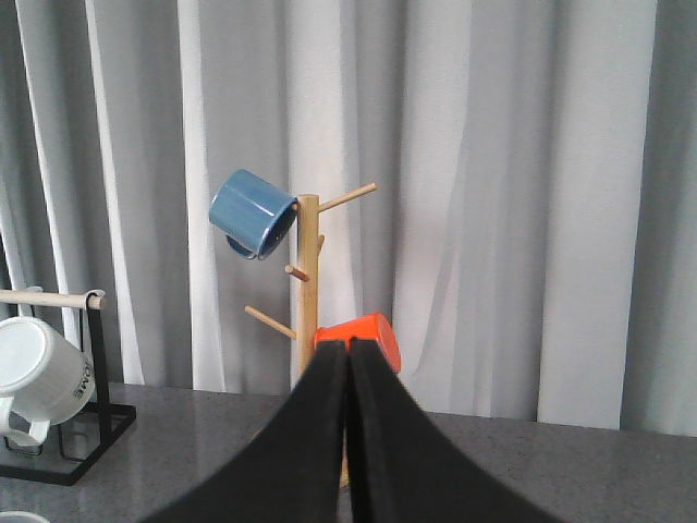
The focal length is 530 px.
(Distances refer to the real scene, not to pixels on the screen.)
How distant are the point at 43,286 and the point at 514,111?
26.64 inches

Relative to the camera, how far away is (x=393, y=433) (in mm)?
75

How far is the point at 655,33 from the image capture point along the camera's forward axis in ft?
1.830

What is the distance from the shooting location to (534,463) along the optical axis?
595 millimetres

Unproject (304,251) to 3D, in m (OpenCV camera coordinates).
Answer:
(-0.041, 0.002, 0.547)

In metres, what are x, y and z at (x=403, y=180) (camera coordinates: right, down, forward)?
(0.070, -0.081, 0.637)

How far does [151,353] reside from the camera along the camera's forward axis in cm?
75.7

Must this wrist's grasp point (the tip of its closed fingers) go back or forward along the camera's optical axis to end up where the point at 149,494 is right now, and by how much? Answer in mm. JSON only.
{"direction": "forward", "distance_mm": 426}

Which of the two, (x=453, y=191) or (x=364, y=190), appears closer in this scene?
(x=364, y=190)

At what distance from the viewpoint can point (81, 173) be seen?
72.2cm

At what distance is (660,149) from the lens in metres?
0.584

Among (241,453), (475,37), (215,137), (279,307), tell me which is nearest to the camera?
(241,453)

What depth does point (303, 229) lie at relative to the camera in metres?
0.547

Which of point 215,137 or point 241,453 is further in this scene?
point 215,137

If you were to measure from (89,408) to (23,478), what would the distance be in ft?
0.407

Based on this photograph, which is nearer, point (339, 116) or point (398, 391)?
point (398, 391)

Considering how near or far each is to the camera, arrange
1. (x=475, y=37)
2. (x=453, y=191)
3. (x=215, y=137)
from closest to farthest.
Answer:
(x=475, y=37)
(x=453, y=191)
(x=215, y=137)

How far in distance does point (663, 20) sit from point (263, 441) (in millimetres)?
639

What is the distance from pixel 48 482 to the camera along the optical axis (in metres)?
0.554

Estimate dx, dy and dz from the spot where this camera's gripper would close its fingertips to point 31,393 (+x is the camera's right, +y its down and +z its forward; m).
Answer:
(-0.299, 0.105, 0.394)

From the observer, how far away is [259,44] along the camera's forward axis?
644 mm

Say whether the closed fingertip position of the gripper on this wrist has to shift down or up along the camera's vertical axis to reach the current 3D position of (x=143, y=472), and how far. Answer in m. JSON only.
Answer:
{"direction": "down", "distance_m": 0.206}

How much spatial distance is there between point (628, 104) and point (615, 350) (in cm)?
27.6

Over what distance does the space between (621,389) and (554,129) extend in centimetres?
31.7

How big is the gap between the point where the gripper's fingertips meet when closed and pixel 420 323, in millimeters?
561

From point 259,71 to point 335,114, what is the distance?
4.47 inches

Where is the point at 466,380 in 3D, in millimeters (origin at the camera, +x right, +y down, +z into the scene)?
(154, 167, 681)
